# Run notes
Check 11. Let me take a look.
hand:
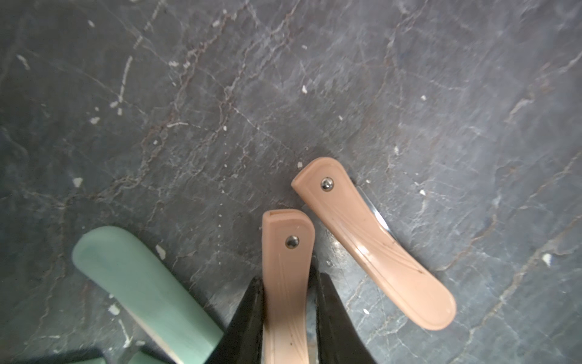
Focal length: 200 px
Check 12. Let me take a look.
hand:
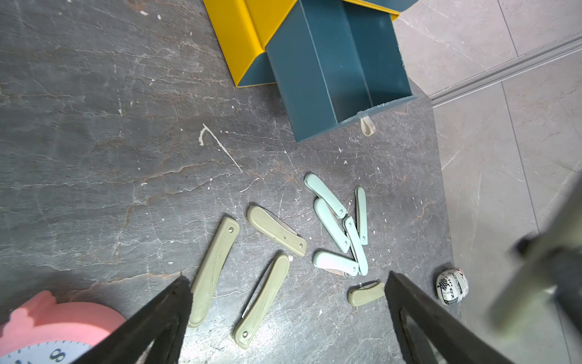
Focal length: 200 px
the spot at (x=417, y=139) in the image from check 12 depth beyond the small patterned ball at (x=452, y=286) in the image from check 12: 0.119 metres
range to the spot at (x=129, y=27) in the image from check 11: 0.080 metres
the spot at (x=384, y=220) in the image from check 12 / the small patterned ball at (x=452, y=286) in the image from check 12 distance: 0.255 metres
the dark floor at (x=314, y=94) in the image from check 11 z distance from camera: 0.088 metres
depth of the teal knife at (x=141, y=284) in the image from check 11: 0.092 metres
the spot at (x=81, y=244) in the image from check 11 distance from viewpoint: 0.090 metres
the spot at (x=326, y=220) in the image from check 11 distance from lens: 0.089 metres
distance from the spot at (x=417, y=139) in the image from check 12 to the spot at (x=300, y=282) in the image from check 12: 0.544 metres
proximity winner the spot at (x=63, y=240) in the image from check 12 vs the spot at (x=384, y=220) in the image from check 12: the spot at (x=63, y=240) in the image from check 12
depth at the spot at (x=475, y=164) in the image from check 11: 0.097 metres
